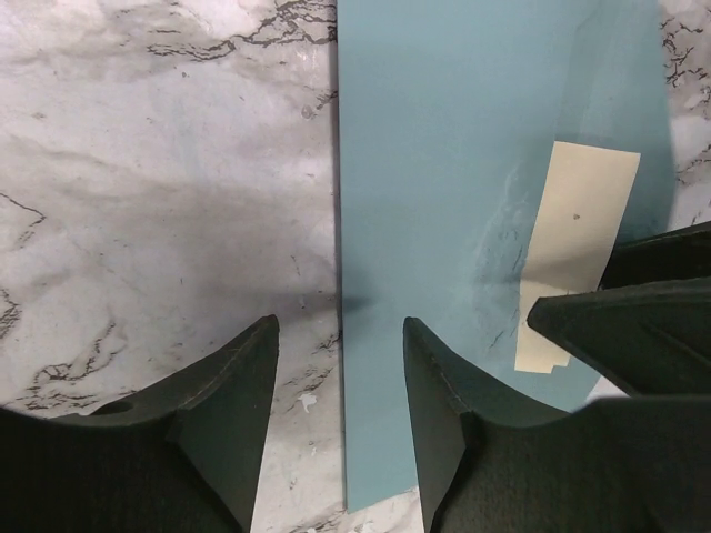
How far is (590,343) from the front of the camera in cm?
15.6

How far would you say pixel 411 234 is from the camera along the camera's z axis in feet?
0.540

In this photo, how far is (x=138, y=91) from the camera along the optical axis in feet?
0.365

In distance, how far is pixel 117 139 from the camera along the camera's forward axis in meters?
0.113

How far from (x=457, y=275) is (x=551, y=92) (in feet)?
0.262

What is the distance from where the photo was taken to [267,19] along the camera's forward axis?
0.118m

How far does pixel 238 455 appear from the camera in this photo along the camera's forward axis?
0.323 ft

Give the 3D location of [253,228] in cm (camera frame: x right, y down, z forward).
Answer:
(-3.3, -1.4, 13.8)

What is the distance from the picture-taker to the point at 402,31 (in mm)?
135

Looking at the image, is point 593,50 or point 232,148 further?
point 593,50

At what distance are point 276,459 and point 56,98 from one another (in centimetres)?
14.5

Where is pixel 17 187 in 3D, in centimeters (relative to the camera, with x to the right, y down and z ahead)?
(-8.6, -2.1, 10.8)

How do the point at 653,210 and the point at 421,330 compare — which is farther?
the point at 653,210

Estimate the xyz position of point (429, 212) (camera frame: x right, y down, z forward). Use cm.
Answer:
(2.6, -2.2, 16.4)

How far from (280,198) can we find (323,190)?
0.015m

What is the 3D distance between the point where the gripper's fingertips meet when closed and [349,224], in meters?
0.035

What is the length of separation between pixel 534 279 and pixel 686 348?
2.66 inches

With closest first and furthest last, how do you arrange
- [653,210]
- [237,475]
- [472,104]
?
[237,475], [472,104], [653,210]

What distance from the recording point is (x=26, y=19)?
0.320ft

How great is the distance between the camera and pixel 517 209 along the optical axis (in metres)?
0.182

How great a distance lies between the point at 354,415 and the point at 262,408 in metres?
0.074

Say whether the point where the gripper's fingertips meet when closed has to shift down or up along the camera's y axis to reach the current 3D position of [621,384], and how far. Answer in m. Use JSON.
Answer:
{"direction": "down", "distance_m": 0.022}

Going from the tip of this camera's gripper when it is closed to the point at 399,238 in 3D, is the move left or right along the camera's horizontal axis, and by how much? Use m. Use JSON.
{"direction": "right", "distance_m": 0.022}

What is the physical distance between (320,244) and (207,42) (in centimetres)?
6.8

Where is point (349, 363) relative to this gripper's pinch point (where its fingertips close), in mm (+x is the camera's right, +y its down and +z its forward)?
(3, 18, 26)

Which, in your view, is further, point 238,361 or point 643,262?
point 643,262

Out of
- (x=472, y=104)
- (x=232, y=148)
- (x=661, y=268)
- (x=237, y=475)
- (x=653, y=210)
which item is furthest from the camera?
(x=653, y=210)
